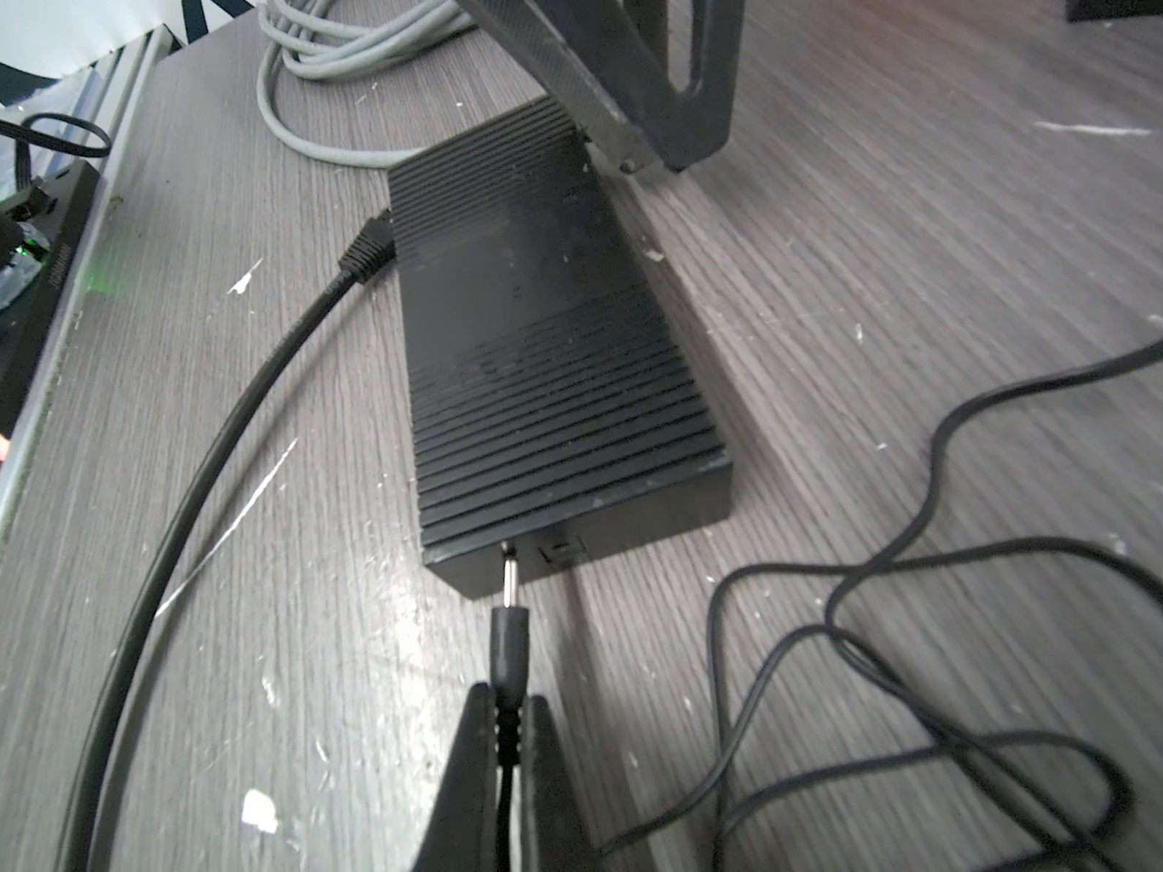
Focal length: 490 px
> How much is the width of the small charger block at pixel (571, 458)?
approx. 6.4 centimetres
